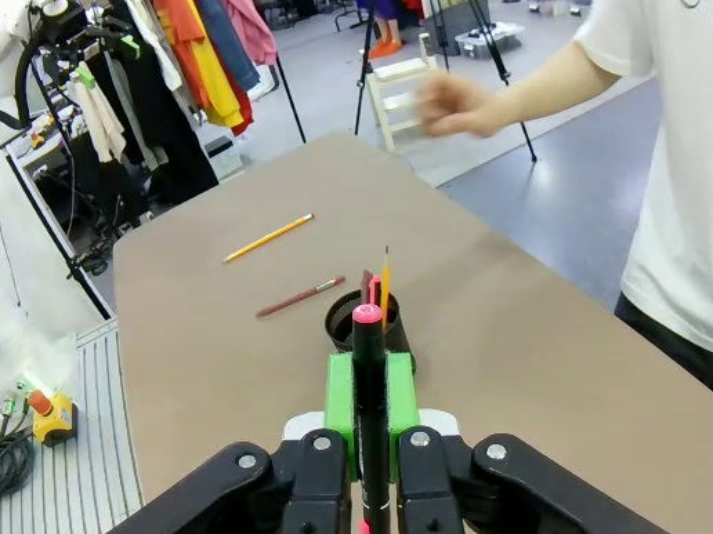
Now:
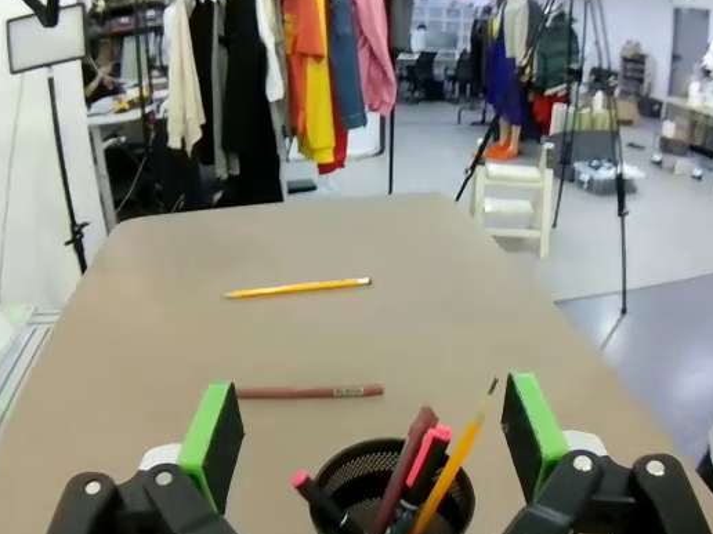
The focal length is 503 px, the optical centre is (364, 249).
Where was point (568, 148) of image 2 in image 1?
[442, 31]
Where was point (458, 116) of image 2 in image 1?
[335, 24]
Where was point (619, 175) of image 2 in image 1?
[493, 43]
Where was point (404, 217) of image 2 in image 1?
[319, 160]
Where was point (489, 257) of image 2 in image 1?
[386, 170]
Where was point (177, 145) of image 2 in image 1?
[108, 158]
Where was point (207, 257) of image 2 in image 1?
[196, 241]
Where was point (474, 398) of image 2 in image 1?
[399, 265]
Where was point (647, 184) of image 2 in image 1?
[529, 34]
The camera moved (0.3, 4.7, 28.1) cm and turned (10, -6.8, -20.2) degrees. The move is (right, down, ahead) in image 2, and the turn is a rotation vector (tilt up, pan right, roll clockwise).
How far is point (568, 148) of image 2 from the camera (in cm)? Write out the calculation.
Same point in image 1: (442, 31)
Lens distortion: too large to triangulate
Depth by eye ≈ 330.2 cm
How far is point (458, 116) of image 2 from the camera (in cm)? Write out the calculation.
Same point in image 1: (335, 24)
Lens distortion: too large to triangulate
Depth by eye ≈ 584.0 cm
